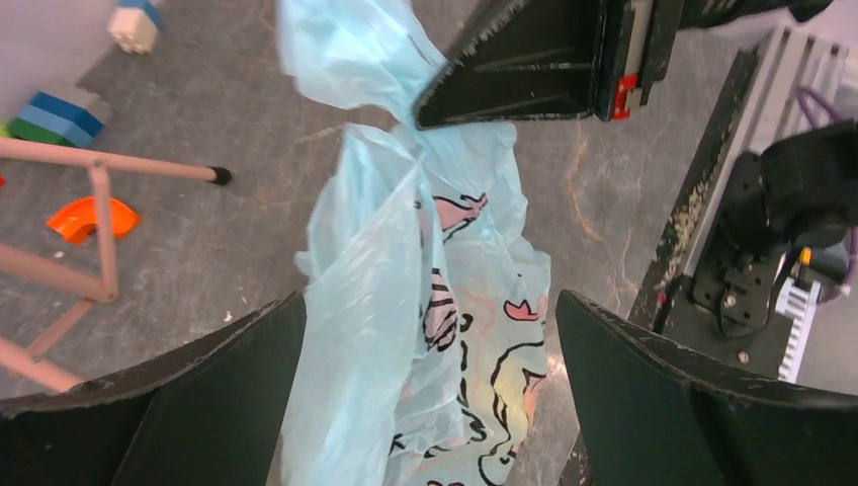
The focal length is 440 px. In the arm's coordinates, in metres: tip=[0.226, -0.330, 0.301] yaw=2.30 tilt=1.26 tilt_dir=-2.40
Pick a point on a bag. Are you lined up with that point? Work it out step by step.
Bag: pixel (398, 265)
Spot straight below the gripper: (437, 340)
Error right in the picture: about -0.015 m
Error up in the picture: about 0.023 m
Picture right, in the arm's axes = (cos(yaw), sin(yaw)) = (cos(2.30), sin(2.30)) = (-0.666, 0.746)
Picture up, in the arm's axes = (-sin(yaw), cos(yaw)) = (-0.746, -0.666)
Move = error right * picture right + error up * picture up = -0.015 * (-0.666, 0.746) + 0.023 * (-0.746, -0.666) = (-0.007, -0.027) m
New position = tip + move = (0.226, -0.330) + (-0.007, -0.027) = (0.219, -0.357) m
Length of the move = sqrt((-0.007)^2 + (-0.027)^2) = 0.028 m
Lined up (within 0.02 m)? 0.028 >= 0.02, so no
